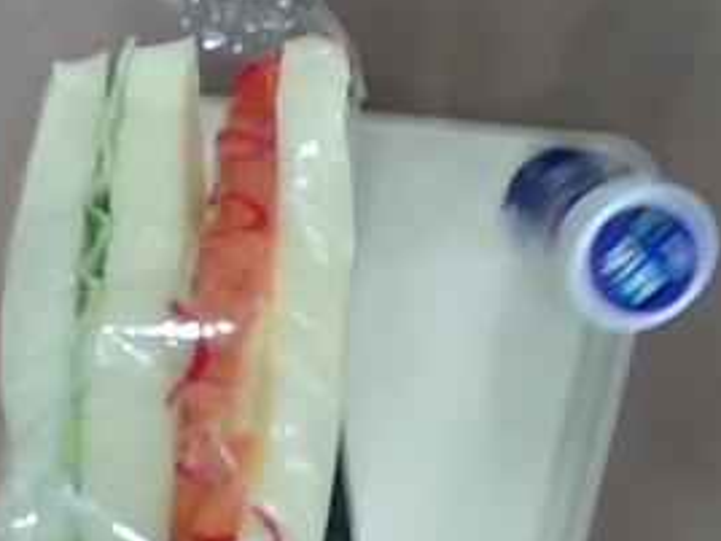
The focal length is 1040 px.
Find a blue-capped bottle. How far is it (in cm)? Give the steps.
Pixel: (630, 238)
Opposite edges: (561, 271), (667, 184)
Span in the image = √((667 − 561)² + (271 − 184)²) = 137 px
True span ≈ 4.8 cm
Depth = focal length × true span / span in the image = 1040 × 4.8 / 137 = 36.4 cm
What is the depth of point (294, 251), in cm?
14.7
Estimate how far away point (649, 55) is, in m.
0.442
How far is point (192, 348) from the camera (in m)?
0.136
